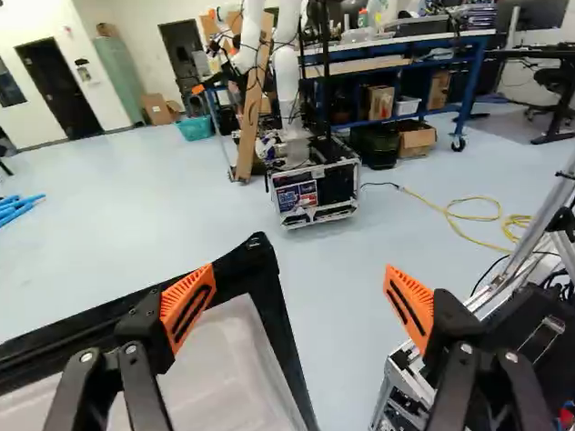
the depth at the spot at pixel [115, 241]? That's 169.6 centimetres.
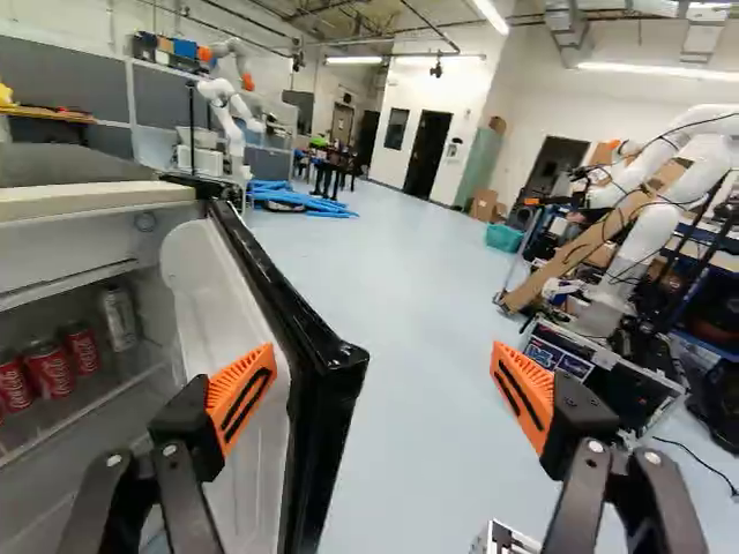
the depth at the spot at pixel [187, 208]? That's 46.3 centimetres.
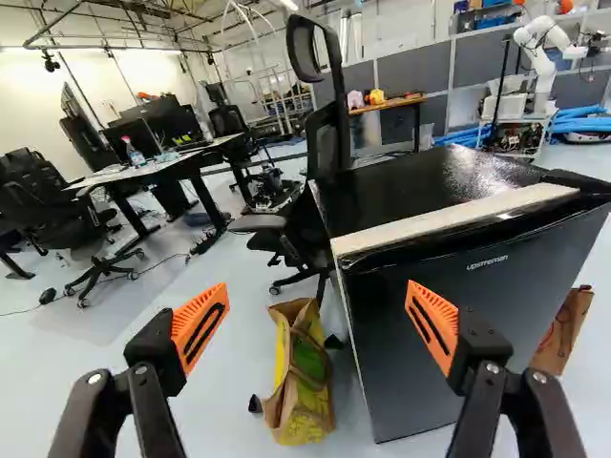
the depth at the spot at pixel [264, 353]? That's 109.5 centimetres.
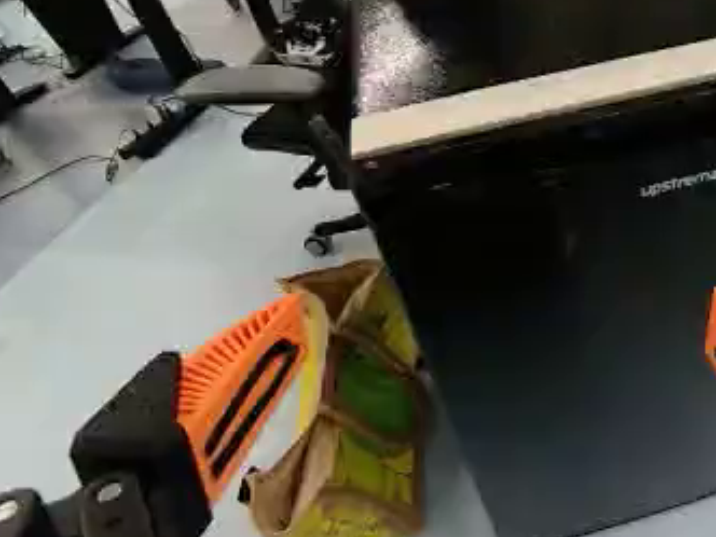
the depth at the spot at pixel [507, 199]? That's 33.9 centimetres.
